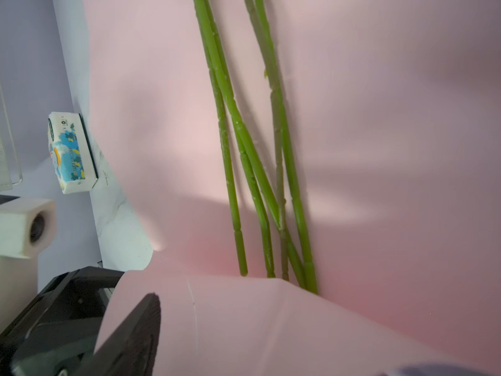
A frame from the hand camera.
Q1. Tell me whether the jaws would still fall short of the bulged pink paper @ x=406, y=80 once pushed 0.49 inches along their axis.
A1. Yep.

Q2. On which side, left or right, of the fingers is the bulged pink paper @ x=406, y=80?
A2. Right.

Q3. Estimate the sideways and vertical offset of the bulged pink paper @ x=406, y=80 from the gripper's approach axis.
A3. 2.8 inches right and 3.3 inches up.

